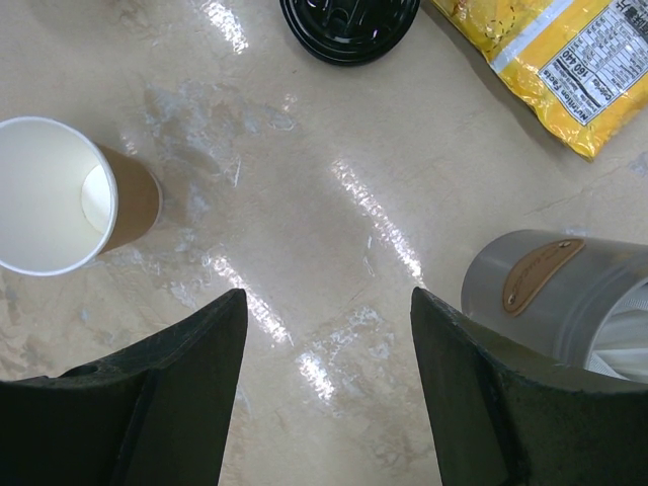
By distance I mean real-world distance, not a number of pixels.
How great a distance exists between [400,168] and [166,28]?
0.20 m

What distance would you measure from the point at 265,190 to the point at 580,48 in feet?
0.79

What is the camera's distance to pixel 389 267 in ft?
1.02

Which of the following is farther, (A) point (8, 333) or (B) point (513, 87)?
(A) point (8, 333)

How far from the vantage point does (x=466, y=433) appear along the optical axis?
0.293 ft

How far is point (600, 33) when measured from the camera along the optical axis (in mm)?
264

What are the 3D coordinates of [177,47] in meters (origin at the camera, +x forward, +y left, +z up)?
(0.295, 0.116, 0.151)

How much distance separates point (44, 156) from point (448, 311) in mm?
275

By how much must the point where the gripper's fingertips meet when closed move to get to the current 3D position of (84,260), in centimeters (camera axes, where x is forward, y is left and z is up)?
(7.0, 13.6, 1.1)

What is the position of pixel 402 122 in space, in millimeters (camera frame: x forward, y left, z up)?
(300, -53, 96)

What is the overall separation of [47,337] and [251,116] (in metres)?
0.24

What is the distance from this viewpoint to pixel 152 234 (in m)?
0.31

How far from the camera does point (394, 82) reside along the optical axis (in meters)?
0.30

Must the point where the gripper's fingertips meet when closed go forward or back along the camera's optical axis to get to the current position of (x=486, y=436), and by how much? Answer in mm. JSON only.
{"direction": "back", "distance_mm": 72}

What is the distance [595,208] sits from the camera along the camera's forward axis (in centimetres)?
30.5

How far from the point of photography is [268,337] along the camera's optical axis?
0.32 m

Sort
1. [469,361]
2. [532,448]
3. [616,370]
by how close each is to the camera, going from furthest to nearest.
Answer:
[616,370] > [469,361] > [532,448]

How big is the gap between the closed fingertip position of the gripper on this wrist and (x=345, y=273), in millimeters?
164

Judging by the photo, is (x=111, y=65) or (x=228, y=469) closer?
(x=111, y=65)

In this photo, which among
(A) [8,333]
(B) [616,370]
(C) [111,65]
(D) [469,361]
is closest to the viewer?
(D) [469,361]

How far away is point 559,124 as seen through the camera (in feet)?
0.90

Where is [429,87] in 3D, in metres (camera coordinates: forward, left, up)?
(0.297, -0.073, 0.121)

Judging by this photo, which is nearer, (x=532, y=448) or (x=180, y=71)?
(x=532, y=448)

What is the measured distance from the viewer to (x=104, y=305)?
0.32 meters

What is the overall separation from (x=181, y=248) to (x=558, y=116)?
0.958 feet

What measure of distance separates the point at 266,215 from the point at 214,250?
0.05 meters

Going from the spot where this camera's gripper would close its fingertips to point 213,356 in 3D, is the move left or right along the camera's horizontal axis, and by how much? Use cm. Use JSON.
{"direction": "left", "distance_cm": 3.0}
